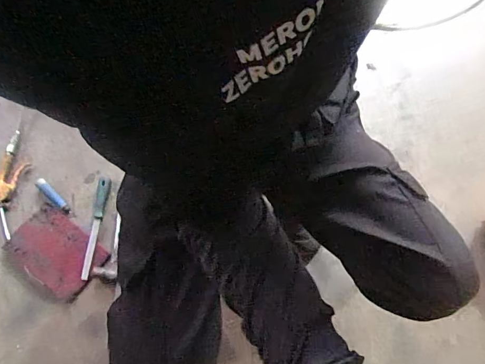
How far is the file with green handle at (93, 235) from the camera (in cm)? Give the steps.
Endpoints: (106, 177), (83, 280)
Physical size ≈ 24.9 cm
Size in the image = √((106 − 83)² + (280 − 177)²) = 106 px
Focal length ≈ 380 px
Distance from the camera = focal length × physical size ÷ size in the image = 380 × 24.9 ÷ 106 = 89.3 cm
